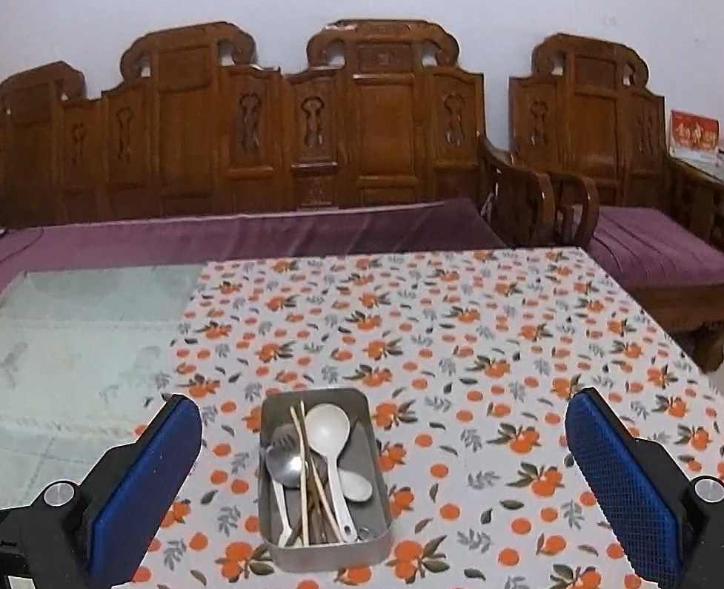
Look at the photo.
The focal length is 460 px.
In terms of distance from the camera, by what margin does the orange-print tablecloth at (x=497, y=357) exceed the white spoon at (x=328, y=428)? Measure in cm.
14.8
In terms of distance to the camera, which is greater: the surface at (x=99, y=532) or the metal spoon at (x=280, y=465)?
metal spoon at (x=280, y=465)
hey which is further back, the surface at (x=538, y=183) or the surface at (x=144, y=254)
surface at (x=144, y=254)
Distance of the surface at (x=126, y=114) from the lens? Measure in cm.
142.6
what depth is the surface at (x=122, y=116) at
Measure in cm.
142.7
